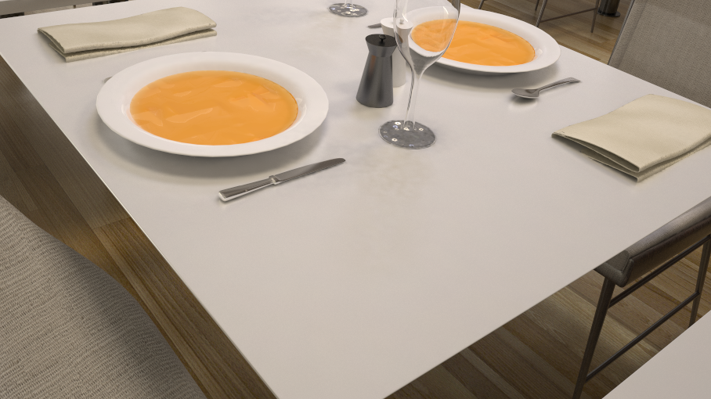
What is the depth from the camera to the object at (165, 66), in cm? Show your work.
Edge pixels: (96, 104), (328, 104)
Real size across the view ≈ 33.2 cm
Apparent size = 328 - 96 = 232 px
Focal length ≈ 690 px
Distance = focal length × real size / apparent size = 690 × 33.2 / 232 = 98.7 cm
